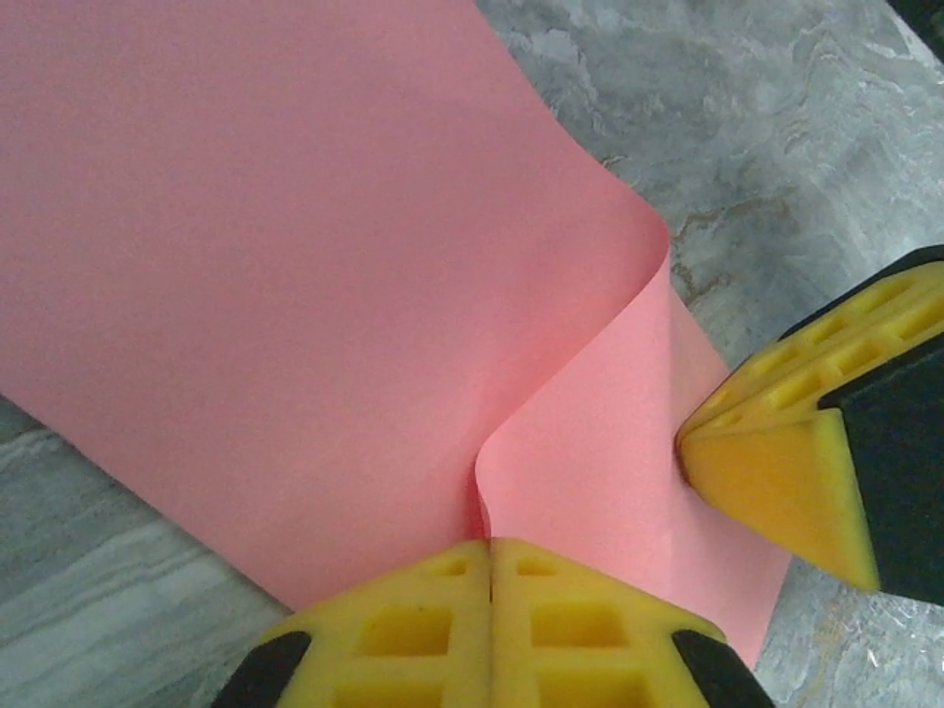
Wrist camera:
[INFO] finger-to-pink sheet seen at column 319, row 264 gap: 2.2 inches.
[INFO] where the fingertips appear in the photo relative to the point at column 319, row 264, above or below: Below.
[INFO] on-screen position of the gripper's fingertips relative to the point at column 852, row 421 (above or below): Below.
